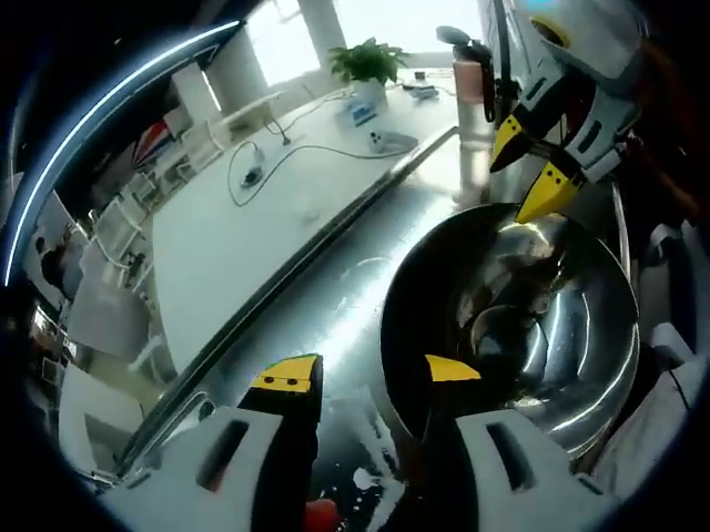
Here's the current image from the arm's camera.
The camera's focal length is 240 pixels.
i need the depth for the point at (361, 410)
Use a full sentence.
The point at (361, 410) is at a depth of 177 mm.
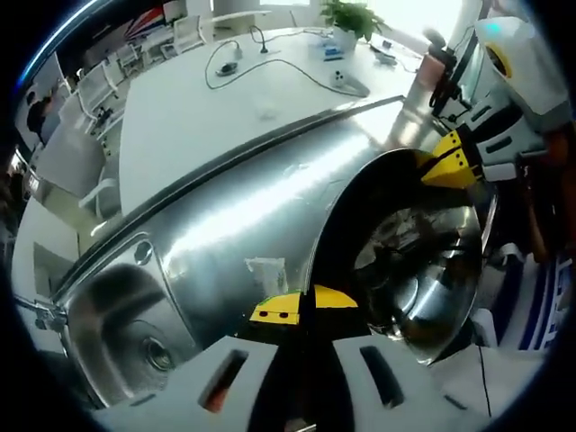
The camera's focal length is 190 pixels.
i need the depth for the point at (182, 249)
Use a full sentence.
The point at (182, 249) is at a depth of 221 mm.
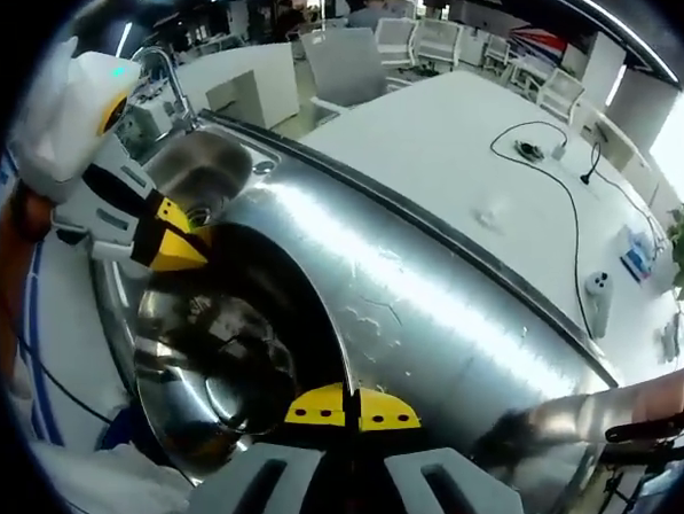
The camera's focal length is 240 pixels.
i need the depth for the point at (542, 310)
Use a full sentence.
The point at (542, 310) is at a depth of 221 mm.
